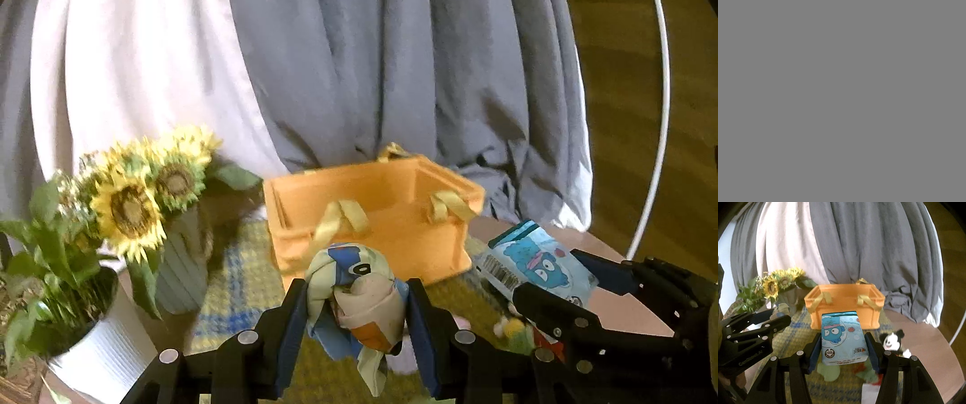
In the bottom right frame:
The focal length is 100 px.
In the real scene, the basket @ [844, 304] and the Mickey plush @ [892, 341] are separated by 196 millimetres, point to point.
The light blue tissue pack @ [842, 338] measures 49 millimetres across.
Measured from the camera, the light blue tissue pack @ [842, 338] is 104 millimetres away.
